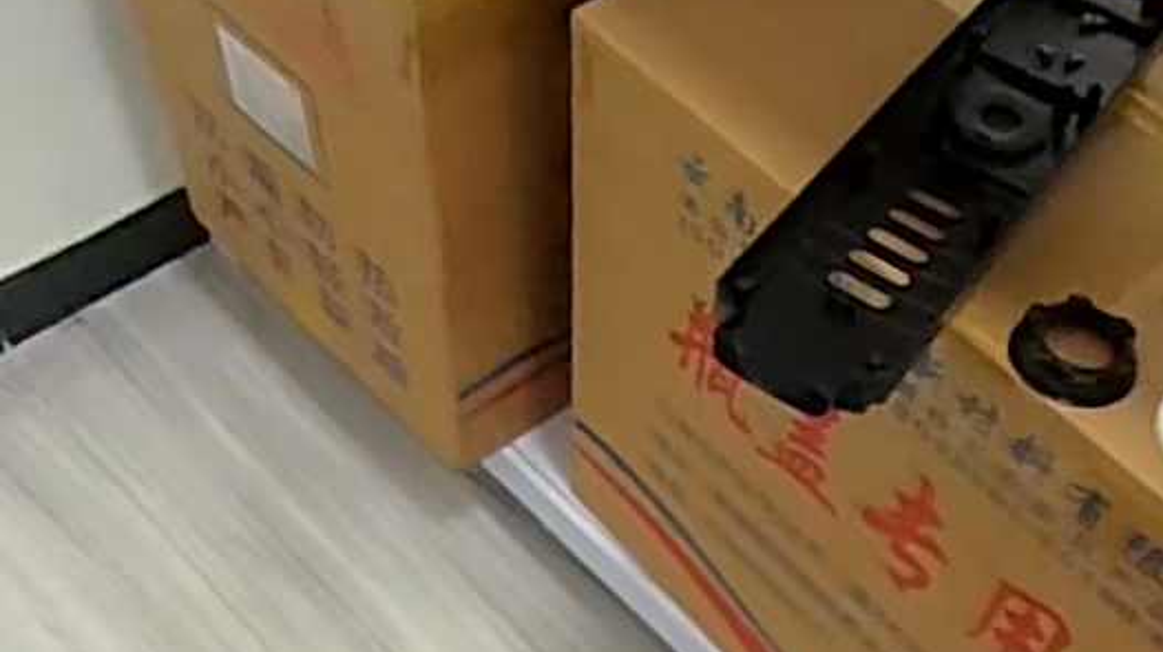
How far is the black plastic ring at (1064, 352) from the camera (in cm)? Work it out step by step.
Edge pixels: (1006, 350), (1137, 350)
True size ≈ 5.9 cm
Size in pixels = 1137 − 1006 = 131 px
Focal length ≈ 1390 px
Distance from the camera = focal length × true size / size in pixels = 1390 × 5.9 / 131 = 62.6 cm
